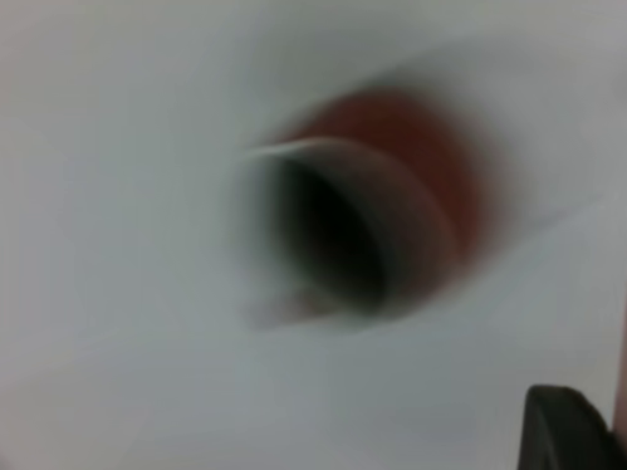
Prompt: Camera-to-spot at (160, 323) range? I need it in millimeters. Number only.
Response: 494

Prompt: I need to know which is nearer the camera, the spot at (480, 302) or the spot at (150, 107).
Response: spot at (480, 302)

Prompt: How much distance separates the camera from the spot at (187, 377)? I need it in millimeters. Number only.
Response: 503

